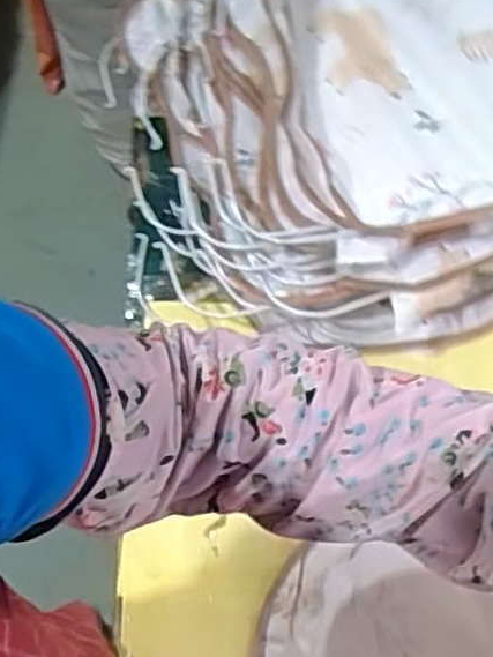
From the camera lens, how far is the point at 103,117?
1634 millimetres

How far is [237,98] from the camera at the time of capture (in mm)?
783

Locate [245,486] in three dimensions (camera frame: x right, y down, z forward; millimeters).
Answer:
(0, 77, 386)

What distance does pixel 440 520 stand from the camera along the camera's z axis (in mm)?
358

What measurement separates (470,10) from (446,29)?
3.0cm

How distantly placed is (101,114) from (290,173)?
1031mm

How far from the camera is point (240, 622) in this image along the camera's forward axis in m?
0.634

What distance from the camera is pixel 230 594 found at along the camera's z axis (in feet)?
2.114

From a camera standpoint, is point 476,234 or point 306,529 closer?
point 306,529

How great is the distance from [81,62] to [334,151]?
0.944 m

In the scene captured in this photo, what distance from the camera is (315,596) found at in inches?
23.17

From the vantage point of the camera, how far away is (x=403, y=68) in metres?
0.716

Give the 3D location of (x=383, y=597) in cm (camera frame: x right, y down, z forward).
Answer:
(9.2, 17.9, 53.1)

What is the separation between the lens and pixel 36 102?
1.856 m

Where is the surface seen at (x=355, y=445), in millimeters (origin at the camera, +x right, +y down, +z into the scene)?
(50, 53, 363)

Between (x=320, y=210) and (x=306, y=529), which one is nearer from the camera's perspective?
(x=306, y=529)

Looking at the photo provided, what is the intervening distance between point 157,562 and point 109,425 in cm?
35.8

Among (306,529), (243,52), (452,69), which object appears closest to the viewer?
(306,529)

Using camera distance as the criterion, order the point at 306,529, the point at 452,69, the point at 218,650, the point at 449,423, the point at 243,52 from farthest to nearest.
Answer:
the point at 243,52 > the point at 452,69 > the point at 218,650 > the point at 306,529 > the point at 449,423

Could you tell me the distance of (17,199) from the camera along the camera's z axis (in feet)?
6.165

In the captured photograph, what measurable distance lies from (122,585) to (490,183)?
0.448 m

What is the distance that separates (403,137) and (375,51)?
0.099m

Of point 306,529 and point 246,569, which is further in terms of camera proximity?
point 246,569
